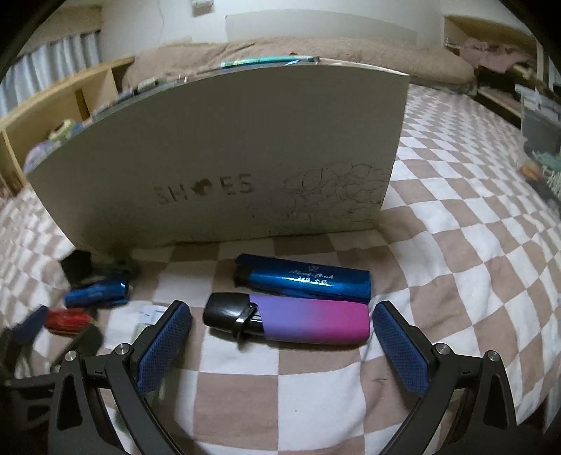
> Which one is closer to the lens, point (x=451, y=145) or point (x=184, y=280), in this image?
point (x=184, y=280)
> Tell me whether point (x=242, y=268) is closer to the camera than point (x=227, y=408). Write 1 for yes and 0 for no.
0
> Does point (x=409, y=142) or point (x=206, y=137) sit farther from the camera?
point (x=409, y=142)
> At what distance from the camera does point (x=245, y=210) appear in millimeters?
136
